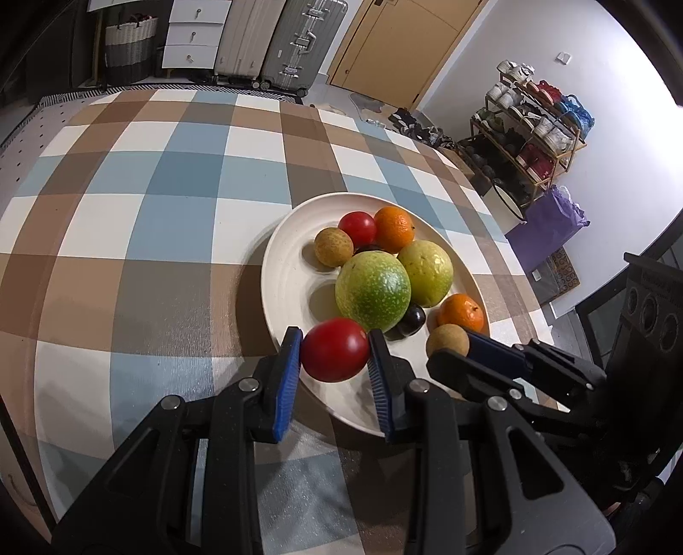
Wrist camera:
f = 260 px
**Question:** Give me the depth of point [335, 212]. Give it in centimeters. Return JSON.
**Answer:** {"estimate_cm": 21.6}

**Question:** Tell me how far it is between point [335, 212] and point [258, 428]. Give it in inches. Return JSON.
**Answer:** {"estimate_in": 7.0}

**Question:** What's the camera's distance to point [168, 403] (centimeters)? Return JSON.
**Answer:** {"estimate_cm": 6.5}

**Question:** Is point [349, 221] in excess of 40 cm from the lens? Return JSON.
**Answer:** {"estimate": false}

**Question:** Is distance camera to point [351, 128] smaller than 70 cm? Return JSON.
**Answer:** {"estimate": true}

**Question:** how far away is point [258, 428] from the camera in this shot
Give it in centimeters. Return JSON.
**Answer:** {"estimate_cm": 6.6}

